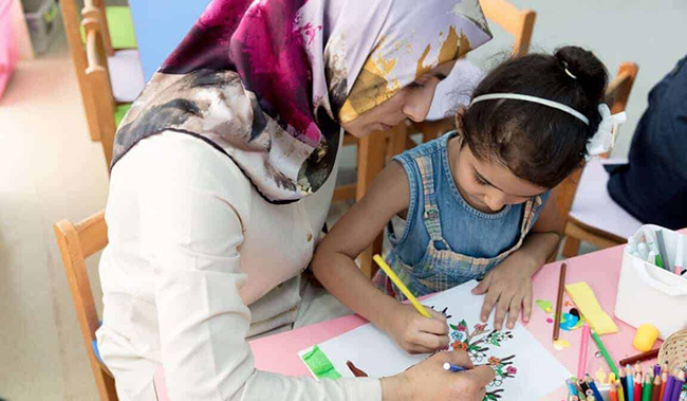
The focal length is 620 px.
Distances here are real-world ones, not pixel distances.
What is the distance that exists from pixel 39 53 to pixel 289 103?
3127 mm

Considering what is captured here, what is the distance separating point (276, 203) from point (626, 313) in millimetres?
590

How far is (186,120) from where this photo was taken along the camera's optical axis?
2.77 ft

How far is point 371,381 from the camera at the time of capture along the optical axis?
2.73 ft

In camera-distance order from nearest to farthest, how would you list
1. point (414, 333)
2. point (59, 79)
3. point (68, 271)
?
point (414, 333), point (68, 271), point (59, 79)

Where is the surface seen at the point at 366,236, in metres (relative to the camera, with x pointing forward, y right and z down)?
(1.17, 0.04, 0.07)

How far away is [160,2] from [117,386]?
48.2 inches

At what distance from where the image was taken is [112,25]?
2613 millimetres

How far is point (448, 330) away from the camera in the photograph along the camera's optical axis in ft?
3.16

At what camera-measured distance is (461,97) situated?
134 cm

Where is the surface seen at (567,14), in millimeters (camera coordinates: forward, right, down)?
(3879, 1391, -1158)

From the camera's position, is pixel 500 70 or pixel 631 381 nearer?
pixel 631 381

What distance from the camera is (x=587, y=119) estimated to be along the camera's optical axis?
1.02 metres

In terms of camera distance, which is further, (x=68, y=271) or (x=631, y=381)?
(x=68, y=271)

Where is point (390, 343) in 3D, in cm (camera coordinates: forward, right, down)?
(97, 7, 22)

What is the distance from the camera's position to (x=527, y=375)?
2.98 feet

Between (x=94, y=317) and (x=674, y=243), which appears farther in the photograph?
(x=94, y=317)

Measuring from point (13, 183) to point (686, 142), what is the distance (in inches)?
97.3

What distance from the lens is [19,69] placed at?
335 cm

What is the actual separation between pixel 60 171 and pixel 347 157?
1.23 meters

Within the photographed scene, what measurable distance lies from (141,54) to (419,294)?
110 centimetres

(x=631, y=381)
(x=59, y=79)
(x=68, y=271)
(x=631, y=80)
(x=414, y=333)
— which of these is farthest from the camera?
(x=59, y=79)

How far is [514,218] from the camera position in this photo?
1.25 metres
